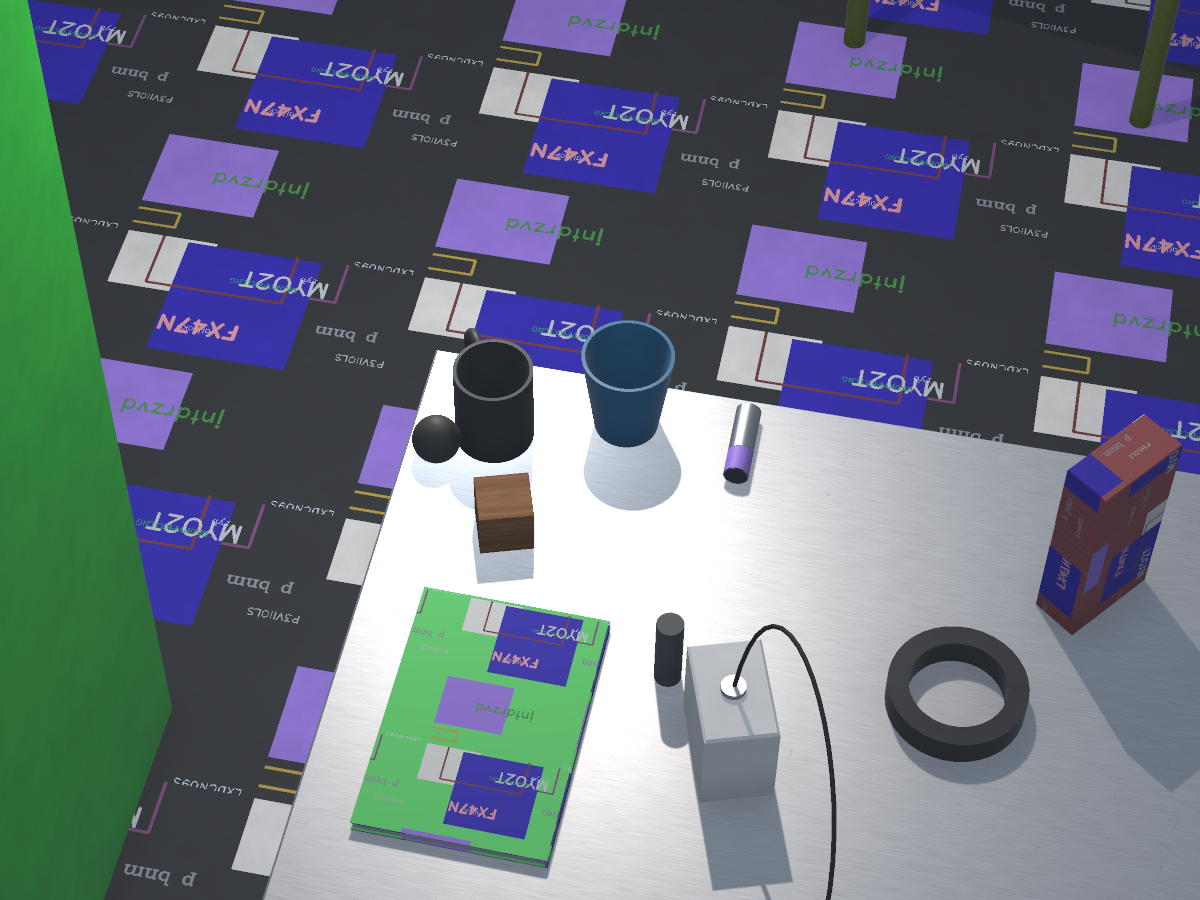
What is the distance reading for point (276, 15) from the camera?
139.59 inches

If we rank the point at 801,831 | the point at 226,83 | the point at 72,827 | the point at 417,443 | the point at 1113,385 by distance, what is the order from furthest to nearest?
1. the point at 226,83
2. the point at 1113,385
3. the point at 72,827
4. the point at 417,443
5. the point at 801,831

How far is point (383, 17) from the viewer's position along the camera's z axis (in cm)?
354.6

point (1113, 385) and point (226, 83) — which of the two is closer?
point (1113, 385)

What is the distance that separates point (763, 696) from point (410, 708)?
0.276 m

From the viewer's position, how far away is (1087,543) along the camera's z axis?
80.69 inches

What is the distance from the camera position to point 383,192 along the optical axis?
3351 millimetres

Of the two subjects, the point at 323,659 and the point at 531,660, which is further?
the point at 323,659

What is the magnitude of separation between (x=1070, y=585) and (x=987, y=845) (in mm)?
218

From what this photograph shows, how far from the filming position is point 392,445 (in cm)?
310.5

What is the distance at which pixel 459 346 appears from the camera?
3.198m

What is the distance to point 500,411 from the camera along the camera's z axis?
2.185 m

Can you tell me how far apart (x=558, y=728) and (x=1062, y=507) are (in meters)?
0.414

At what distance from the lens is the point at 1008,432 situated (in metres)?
3.127

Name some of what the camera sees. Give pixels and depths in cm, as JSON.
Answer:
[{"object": "cup", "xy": [627, 380], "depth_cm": 226.3}]

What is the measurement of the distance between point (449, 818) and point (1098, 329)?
1458mm

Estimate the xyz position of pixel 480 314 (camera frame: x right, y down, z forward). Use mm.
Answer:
(-141, -160, 3229)

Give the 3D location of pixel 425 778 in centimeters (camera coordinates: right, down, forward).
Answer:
(-13.0, 24.5, 203.7)
